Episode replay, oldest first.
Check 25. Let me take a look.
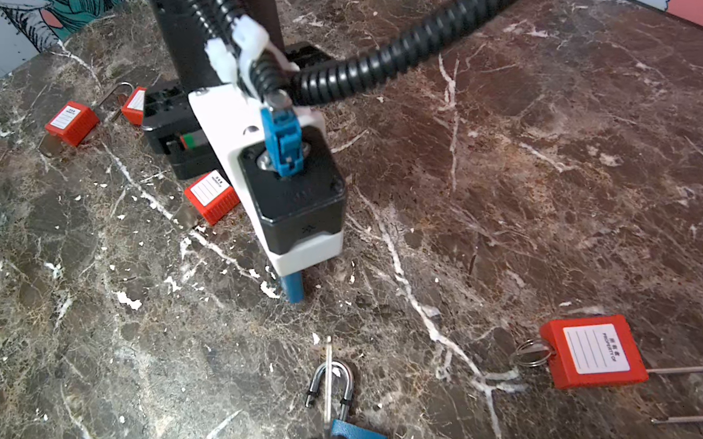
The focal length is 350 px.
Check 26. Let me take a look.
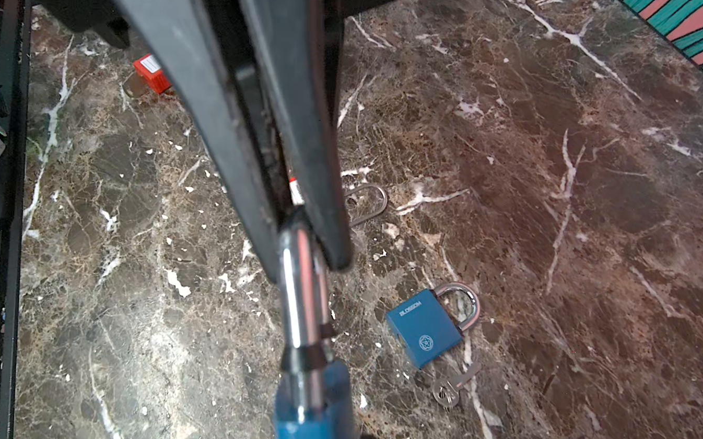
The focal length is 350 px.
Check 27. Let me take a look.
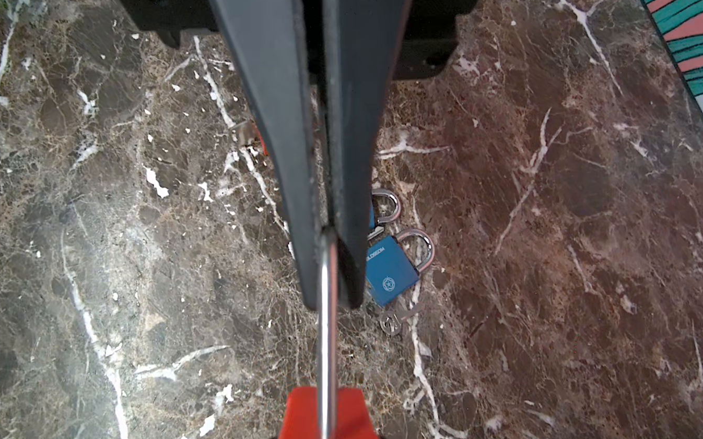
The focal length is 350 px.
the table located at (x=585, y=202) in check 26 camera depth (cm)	33.7
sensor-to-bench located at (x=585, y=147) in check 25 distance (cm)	32.7
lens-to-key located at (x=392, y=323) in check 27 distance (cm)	29.4
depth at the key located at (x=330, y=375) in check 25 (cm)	24.7
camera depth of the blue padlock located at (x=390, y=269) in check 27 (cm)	29.5
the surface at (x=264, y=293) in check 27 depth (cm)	28.6
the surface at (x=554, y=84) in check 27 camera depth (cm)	41.1
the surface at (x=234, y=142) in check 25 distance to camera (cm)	12.7
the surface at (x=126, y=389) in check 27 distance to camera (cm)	24.4
